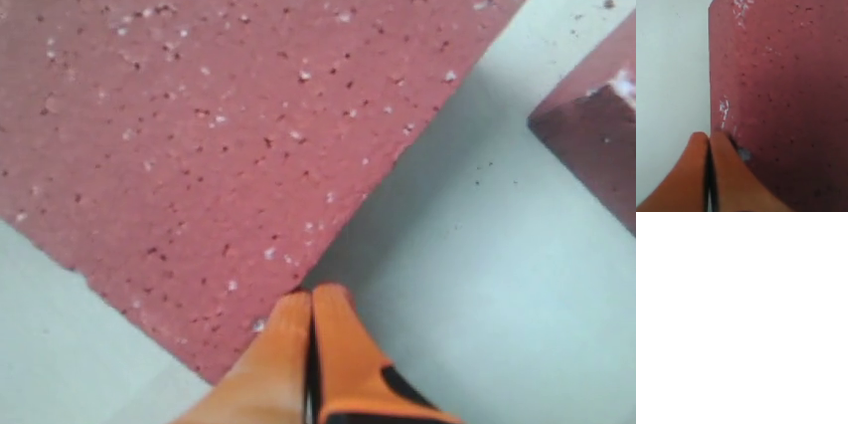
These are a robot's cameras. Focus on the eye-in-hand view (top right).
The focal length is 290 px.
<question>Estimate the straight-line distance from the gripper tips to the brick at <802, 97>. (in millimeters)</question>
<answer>about 43mm</answer>
